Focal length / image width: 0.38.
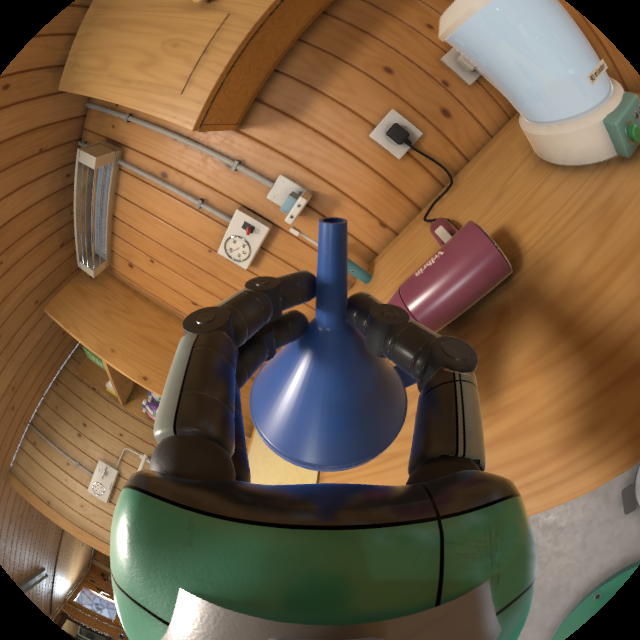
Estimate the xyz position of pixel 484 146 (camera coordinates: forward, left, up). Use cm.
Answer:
(35.1, -36.4, 38.4)

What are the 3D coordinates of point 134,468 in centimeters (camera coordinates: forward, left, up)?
(82.2, 95.4, -76.3)

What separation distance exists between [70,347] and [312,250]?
147.3 centimetres

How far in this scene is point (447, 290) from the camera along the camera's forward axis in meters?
0.227

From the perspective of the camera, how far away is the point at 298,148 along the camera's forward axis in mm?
438

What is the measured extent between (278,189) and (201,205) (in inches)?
8.50

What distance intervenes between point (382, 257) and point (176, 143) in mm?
611

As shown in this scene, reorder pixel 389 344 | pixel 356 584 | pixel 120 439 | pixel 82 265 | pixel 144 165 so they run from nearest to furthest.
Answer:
pixel 356 584 → pixel 389 344 → pixel 144 165 → pixel 82 265 → pixel 120 439

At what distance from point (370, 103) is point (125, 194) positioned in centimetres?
73.6

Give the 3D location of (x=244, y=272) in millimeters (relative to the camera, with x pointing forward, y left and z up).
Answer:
(682, 222, 140)

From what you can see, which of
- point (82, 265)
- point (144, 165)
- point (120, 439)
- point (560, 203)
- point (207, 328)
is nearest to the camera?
point (207, 328)

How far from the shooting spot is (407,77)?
11.52 inches

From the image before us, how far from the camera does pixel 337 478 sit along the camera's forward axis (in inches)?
11.69

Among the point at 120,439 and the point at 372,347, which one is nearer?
the point at 372,347

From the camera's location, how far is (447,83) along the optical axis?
28.0 centimetres

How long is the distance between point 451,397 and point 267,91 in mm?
604

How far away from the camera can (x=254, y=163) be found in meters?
0.468

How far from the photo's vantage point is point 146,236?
0.622 metres

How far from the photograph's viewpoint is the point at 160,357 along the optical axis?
2.370 feet

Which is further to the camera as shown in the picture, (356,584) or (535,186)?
(535,186)

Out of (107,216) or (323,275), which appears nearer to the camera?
(323,275)

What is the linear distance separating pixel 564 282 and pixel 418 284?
164 millimetres

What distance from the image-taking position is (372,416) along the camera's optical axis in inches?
5.08
